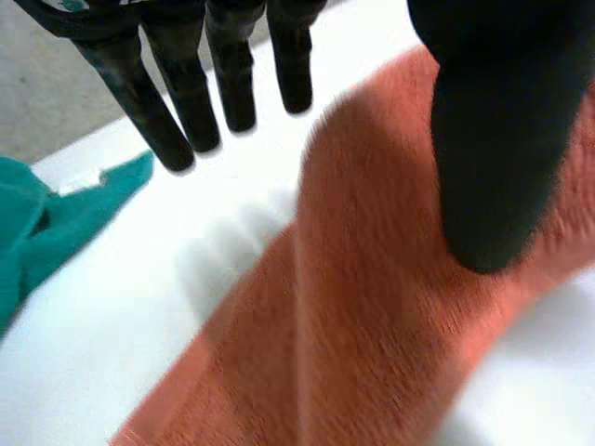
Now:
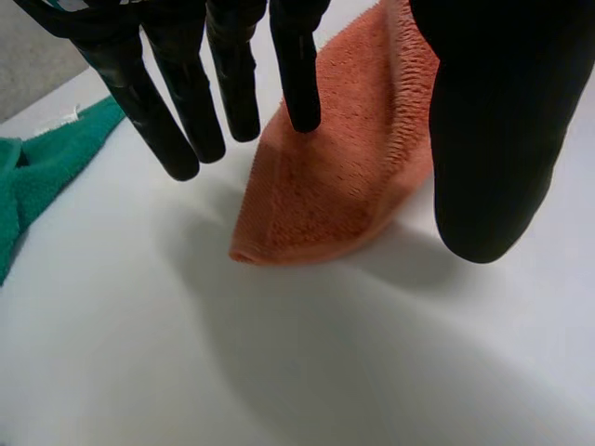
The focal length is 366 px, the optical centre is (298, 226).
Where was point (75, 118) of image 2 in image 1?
[97, 182]
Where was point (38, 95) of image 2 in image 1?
[84, 134]
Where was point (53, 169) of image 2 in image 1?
[61, 242]
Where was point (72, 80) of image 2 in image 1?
[115, 123]
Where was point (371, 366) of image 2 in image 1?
out of view
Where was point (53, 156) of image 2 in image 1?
[66, 224]
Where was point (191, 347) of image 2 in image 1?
out of view
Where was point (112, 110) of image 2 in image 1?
[129, 182]
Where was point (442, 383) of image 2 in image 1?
out of view
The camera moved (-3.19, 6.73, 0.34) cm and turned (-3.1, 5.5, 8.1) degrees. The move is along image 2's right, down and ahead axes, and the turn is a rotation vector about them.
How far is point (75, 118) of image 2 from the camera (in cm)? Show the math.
In image 1: (97, 182)
Lens distortion: small
With the camera's turn undone = (97, 182) rotated by (3.1, -5.5, -8.1) degrees = (41, 192)
Shift in y = 192 - 118 = 74 px
Pixels from centre = 192 - 226 = -34 px
Depth = (focal length * move down - pixels from centre * move ahead) / shift = (366 * 6.73 - (-34) * 0.34) / 74 = (2463.18 - (-11.56)) / 74 = 2474.74 / 74 = 33.4 cm
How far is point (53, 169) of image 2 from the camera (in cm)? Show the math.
In image 1: (61, 242)
Lens distortion: small
With the camera's turn undone = (61, 242) rotated by (3.1, -5.5, -8.1) degrees = (12, 261)
Shift in y = 261 - 169 = 92 px
Pixels from centre = 261 - 226 = 35 px
Depth = (focal length * move down - pixels from centre * move ahead) / shift = (366 * 6.73 - 35 * 0.34) / 92 = (2463.18 - 11.9) / 92 = 2451.28 / 92 = 26.6 cm
